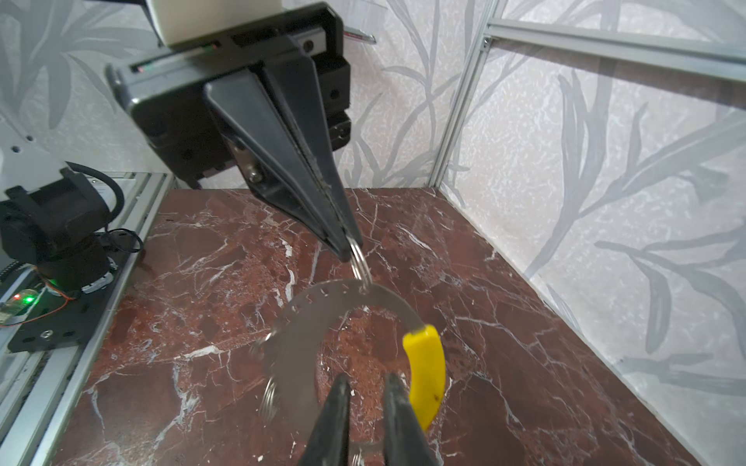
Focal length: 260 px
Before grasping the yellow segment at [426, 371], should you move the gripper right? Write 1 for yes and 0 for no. 1
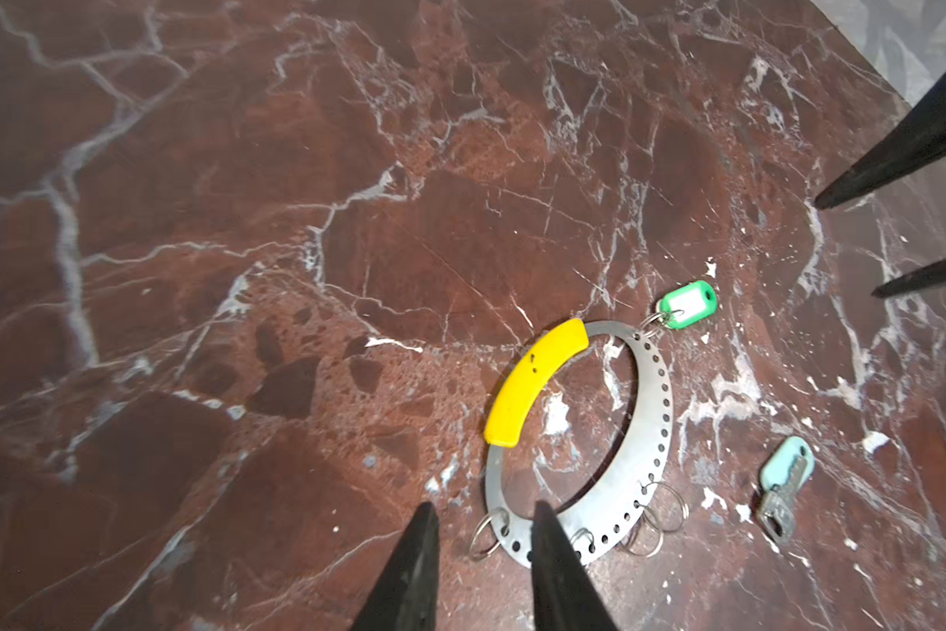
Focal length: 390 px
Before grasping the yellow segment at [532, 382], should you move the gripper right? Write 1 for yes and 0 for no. 1
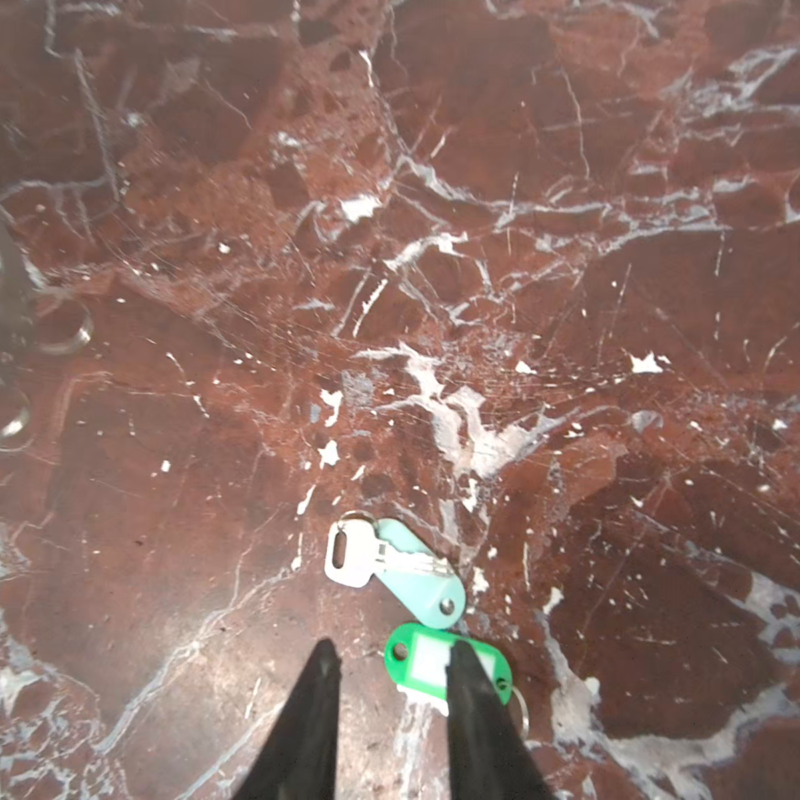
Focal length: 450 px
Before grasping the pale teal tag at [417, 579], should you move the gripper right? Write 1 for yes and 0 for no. 1
